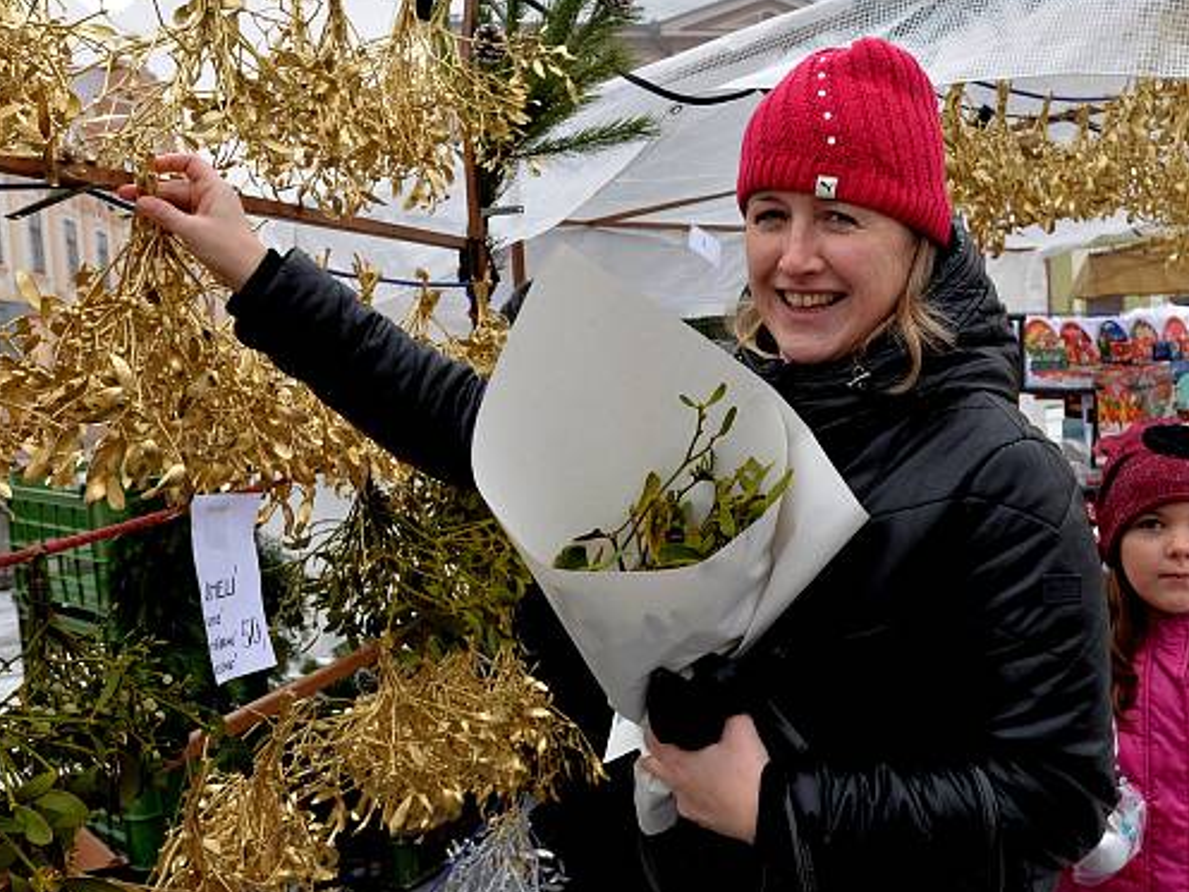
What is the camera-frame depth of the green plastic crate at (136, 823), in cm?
295.9
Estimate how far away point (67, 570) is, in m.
2.855
